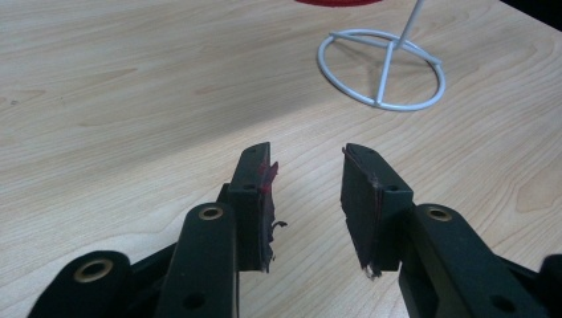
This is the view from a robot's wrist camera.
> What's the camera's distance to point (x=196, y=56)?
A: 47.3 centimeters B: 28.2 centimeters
B
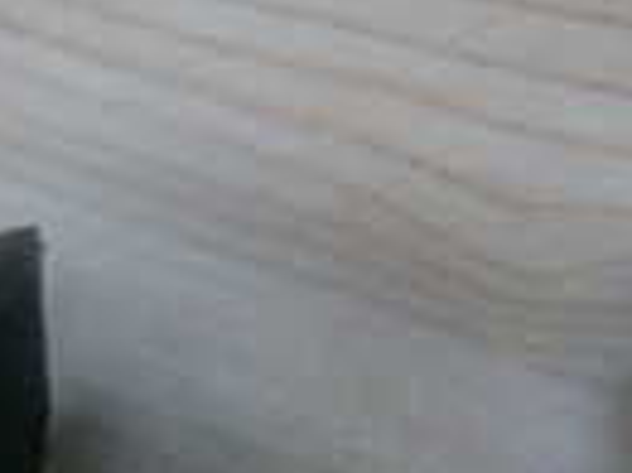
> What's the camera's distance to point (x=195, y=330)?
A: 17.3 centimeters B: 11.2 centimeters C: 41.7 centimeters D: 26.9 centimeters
B
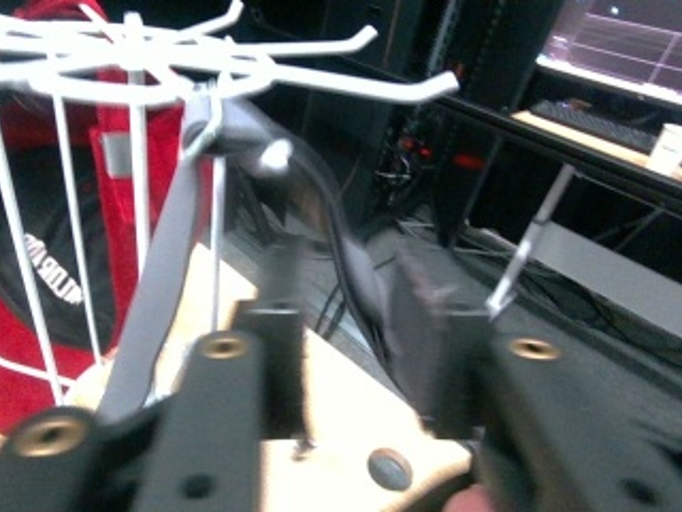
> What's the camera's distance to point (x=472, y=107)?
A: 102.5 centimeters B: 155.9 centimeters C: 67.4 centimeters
A
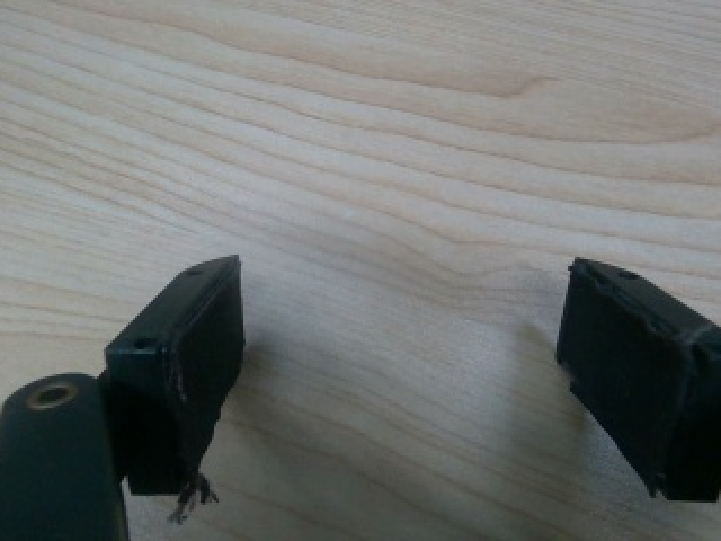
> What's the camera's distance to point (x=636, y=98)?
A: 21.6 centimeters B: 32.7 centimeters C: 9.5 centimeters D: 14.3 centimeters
D
